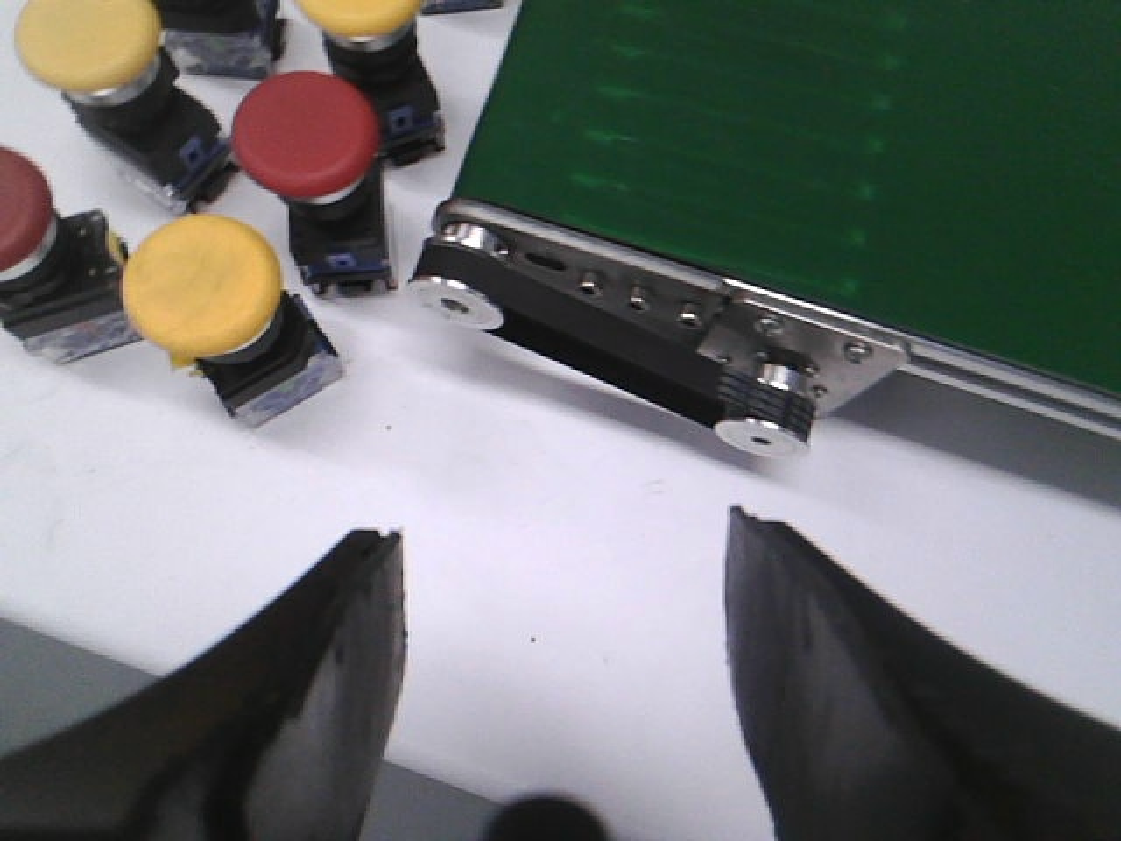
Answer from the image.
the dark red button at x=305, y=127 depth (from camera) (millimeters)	232
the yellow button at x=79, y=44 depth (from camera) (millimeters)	234
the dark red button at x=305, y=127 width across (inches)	1.5
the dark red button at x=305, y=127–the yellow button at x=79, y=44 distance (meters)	0.066
